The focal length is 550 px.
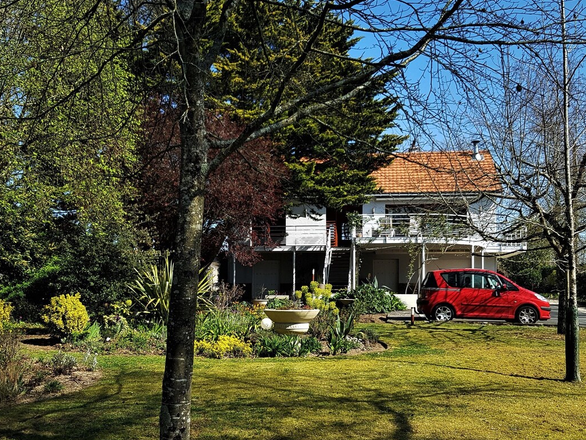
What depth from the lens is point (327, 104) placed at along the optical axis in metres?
4.36

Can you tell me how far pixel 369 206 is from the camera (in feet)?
102

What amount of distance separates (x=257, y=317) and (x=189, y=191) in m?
10.3

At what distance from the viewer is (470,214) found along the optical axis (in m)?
11.5

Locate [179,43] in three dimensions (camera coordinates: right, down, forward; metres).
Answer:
(-0.90, -1.40, 4.38)

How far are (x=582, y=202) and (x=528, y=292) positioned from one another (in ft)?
27.6

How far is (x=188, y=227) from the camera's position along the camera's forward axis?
4.12 meters

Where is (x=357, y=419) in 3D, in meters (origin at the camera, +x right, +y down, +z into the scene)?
(0.73, 2.25, 6.26)

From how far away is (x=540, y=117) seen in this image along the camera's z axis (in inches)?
440

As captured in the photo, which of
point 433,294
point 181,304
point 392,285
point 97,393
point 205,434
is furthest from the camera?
point 392,285

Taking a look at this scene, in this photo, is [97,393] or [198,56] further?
[97,393]

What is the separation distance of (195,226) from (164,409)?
1338 millimetres

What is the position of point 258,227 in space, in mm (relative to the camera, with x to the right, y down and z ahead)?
(-1561, 331, 24970)

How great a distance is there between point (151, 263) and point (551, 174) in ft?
31.3

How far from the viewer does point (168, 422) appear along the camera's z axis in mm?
3982

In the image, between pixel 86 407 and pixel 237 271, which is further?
pixel 237 271

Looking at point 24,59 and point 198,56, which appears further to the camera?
point 24,59

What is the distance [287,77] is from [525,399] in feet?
18.7

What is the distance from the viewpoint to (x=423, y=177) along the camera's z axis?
18189 millimetres

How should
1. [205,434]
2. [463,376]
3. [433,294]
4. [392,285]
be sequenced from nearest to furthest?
[205,434], [463,376], [433,294], [392,285]

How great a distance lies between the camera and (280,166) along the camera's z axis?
23.4 metres

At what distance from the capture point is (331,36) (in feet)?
28.9

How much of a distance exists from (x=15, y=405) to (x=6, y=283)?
11.3 meters
